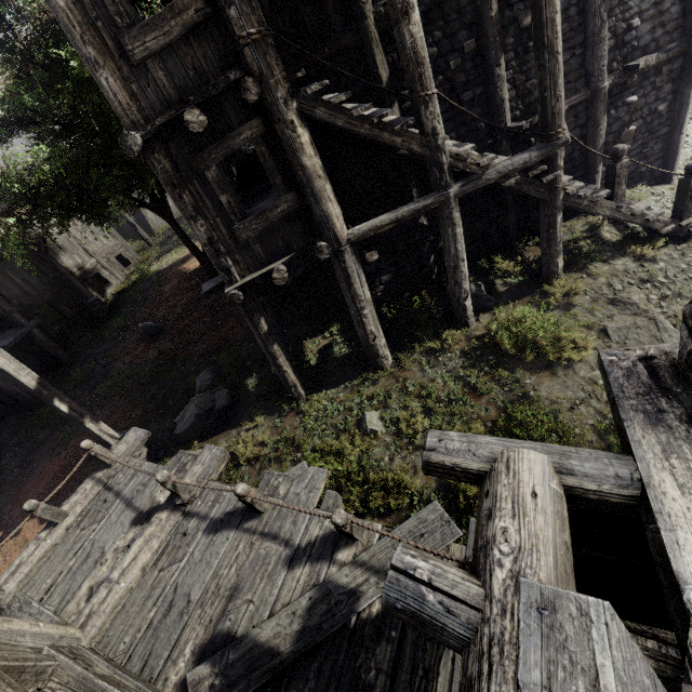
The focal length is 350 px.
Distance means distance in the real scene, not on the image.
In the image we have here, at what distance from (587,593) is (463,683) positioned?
954mm

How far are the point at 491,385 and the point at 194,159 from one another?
23.0 ft

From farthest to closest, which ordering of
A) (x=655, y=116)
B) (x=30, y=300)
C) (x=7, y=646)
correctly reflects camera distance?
(x=30, y=300), (x=655, y=116), (x=7, y=646)

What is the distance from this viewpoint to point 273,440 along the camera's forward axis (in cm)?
840

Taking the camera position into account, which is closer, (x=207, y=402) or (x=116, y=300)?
(x=207, y=402)

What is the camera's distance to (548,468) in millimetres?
1797

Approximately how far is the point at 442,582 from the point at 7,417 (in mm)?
20024

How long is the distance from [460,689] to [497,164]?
771cm

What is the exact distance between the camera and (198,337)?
13.6m

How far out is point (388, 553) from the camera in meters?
4.12

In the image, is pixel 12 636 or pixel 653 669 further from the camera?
pixel 12 636

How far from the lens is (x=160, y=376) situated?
12477 millimetres

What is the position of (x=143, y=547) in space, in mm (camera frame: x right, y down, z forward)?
(-3033, 3017, 5176)

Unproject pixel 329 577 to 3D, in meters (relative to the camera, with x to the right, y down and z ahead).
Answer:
(-0.20, 2.76, 4.12)

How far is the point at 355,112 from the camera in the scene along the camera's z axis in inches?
224

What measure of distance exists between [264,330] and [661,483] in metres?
6.95

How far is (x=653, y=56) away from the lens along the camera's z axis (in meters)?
7.84

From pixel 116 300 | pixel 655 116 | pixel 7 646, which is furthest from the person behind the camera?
pixel 116 300

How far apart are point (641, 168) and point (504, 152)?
4632mm

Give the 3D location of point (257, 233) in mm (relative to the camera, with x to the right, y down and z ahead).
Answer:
(-1666, -2137, 6543)

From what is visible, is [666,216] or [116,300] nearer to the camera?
[666,216]

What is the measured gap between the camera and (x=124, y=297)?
20062 millimetres

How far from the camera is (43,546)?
5.78m
